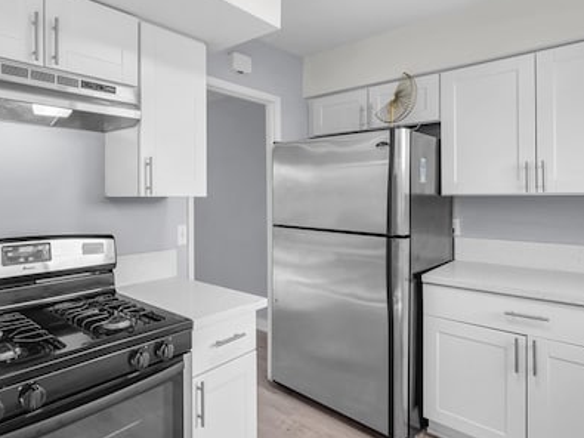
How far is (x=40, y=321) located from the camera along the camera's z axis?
136 cm

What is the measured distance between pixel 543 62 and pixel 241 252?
3.00m

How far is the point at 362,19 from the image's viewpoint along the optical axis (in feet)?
8.66

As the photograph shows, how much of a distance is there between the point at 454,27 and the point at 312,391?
8.10 ft

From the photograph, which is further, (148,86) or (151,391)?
(148,86)

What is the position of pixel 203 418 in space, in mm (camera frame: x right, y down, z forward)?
(-354, 760, 1572)

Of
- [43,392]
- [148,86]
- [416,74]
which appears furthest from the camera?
[416,74]

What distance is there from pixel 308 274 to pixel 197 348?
1.23 metres

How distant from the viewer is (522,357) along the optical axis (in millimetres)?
2236

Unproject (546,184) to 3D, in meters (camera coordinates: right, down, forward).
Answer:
(1.34, -0.20, 2.42)

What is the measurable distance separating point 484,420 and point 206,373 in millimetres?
1592

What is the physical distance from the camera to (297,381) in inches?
111

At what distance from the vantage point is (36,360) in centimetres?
103

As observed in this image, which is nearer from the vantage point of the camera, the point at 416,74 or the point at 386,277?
the point at 386,277

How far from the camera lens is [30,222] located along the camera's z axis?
155cm

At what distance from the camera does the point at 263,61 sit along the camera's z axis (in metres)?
2.88

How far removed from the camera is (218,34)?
187 cm

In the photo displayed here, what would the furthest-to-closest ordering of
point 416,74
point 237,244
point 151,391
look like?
point 237,244, point 416,74, point 151,391

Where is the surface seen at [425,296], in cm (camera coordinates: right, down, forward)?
(73, 43, 250)

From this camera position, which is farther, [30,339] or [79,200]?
[79,200]

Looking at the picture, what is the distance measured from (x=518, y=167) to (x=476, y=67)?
2.13 feet

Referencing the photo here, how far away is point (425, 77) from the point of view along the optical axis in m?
2.77

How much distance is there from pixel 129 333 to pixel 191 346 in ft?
0.92
